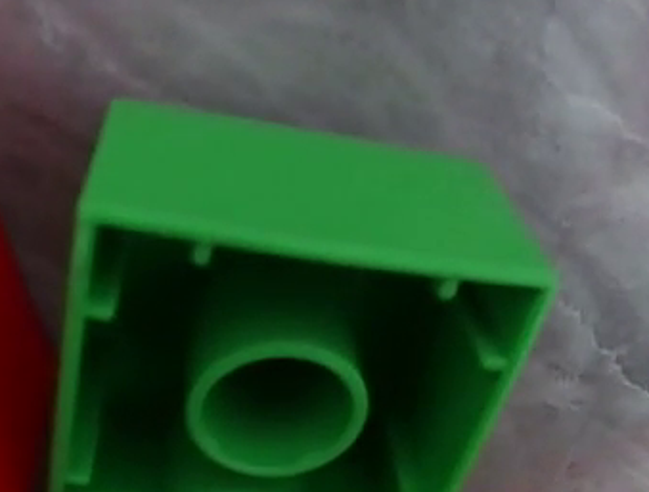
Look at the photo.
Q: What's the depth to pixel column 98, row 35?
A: approximately 63 mm
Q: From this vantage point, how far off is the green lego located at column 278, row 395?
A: approximately 64 mm
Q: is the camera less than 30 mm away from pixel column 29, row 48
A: no
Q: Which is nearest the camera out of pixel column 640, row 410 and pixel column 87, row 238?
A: pixel column 87, row 238
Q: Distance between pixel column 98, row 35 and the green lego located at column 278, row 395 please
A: approximately 33 mm
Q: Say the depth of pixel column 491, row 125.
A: approximately 72 mm
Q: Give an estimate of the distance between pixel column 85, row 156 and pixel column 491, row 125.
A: approximately 36 mm
